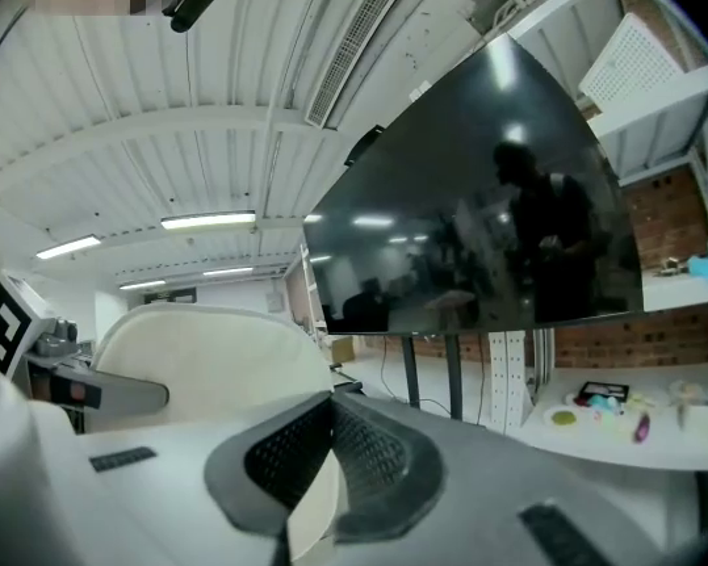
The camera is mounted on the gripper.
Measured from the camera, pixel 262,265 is 448.8 cm away.
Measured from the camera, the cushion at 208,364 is 15.1 cm away.
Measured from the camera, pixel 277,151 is 184.1 cm away.
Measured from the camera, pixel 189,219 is 179.8 cm away.
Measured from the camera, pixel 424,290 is 59.9 cm away.
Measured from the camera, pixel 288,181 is 239.1 cm away.
